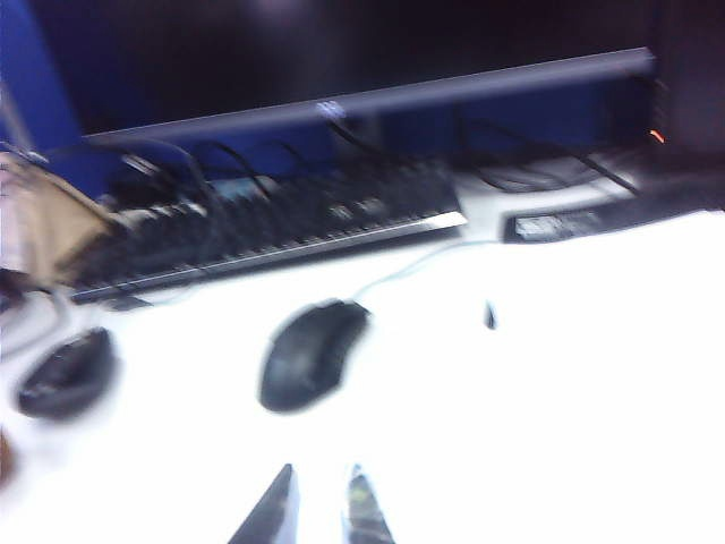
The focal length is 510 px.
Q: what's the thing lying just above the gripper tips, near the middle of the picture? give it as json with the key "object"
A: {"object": "black computer mouse"}
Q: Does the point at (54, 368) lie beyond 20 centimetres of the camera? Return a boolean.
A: true
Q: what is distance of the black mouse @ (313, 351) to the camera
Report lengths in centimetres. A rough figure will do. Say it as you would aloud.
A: thirty-seven centimetres
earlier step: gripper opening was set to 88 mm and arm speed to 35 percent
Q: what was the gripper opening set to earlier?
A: the gripper opening was set to 88 mm.
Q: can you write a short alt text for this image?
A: a tilted, blurry shot of a cluttered computer desk seen from above a gripper.
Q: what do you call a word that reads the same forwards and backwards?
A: it's called a palindrome.
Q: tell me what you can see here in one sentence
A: a blurry view of a white desk with a black keyboard, dark computer mice, some cables and a monitor, with two gripper tips at the bottom edge.
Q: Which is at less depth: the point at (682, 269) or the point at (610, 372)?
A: the point at (610, 372)
